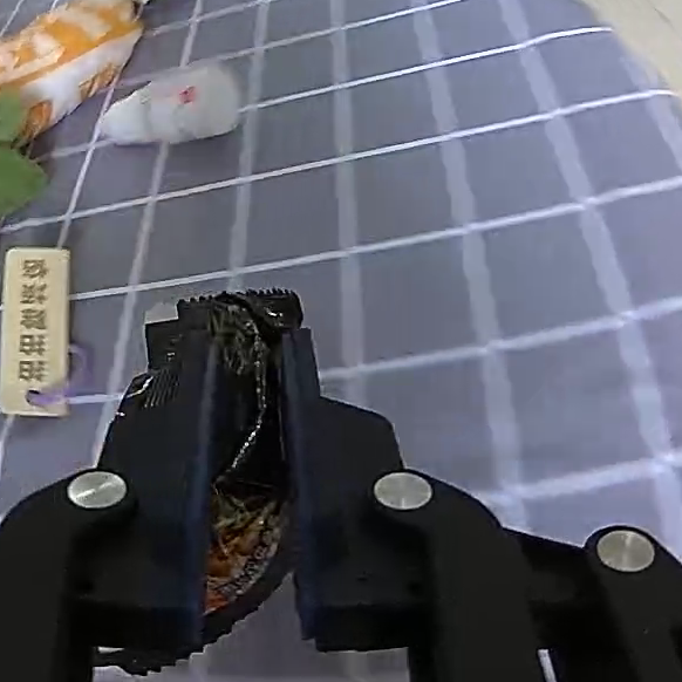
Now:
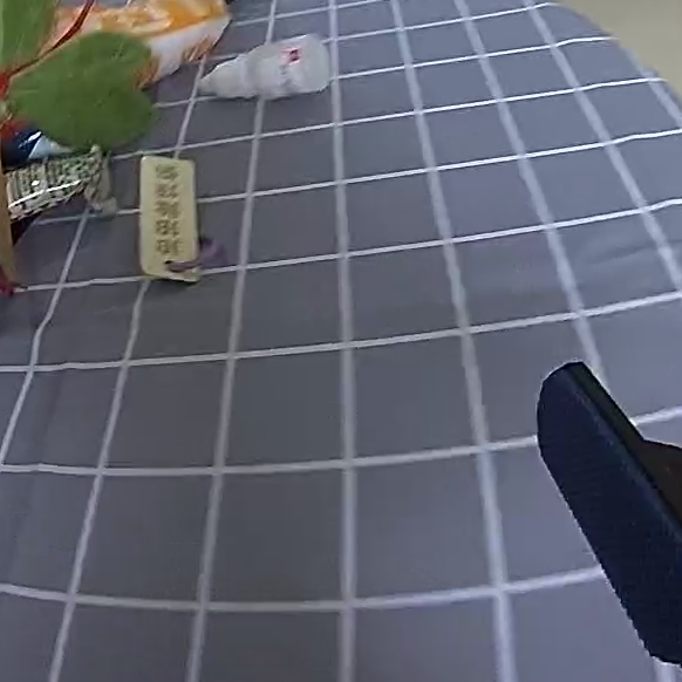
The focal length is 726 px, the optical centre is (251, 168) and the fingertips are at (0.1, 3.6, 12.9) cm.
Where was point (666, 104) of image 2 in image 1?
[668, 135]
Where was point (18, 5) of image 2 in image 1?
out of view
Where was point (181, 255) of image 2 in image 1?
[46, 380]
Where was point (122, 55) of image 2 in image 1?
out of view
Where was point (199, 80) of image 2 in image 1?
[102, 117]
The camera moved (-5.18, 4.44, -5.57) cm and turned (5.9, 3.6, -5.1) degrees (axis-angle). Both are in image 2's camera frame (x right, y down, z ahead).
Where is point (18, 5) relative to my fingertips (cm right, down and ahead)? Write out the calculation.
Match in image 1: out of view, so can't triangulate
Estimated depth: about 26.5 cm
Right of the camera: about -9.0 cm
Down from the camera: about -6.3 cm
Offset = (right, down, depth) - fingertips = (-9.0, -6.3, 26.5) - (0.1, 3.6, 12.9) = (-9.1, -9.9, 13.6) cm
If I closed now, would that point be between the fingertips? no
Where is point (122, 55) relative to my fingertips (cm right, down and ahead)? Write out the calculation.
Match in image 1: out of view, so can't triangulate
Estimated depth: about 28.2 cm
Right of the camera = (x - centre x) * depth / focal length = (122 - 251) * 28.2 / 726 = -5.0 cm
Down from the camera = (y - centre y) * depth / focal length = (55 - 168) * 28.2 / 726 = -4.4 cm
Offset = (right, down, depth) - fingertips = (-5.0, -4.4, 28.2) - (0.1, 3.6, 12.9) = (-5.1, -8.0, 15.3) cm
If I closed now, would that point be between the fingertips? no
